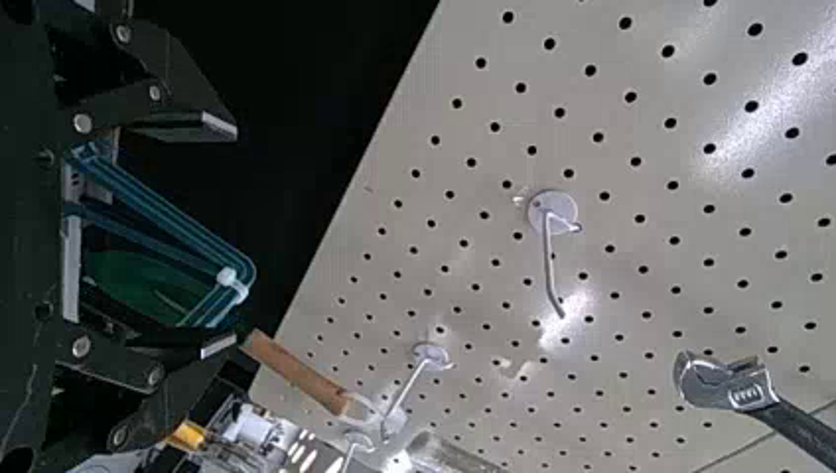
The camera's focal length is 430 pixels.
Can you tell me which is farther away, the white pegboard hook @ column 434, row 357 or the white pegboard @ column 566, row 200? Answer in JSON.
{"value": "white pegboard hook"}

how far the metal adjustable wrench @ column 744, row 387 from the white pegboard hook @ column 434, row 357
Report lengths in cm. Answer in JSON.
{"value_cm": 23.1}

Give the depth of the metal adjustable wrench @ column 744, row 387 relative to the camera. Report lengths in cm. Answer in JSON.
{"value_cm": 22.8}

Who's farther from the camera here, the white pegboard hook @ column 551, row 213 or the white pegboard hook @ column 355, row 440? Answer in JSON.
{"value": "white pegboard hook @ column 355, row 440"}

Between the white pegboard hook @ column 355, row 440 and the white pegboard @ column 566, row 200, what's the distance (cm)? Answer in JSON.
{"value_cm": 36.0}

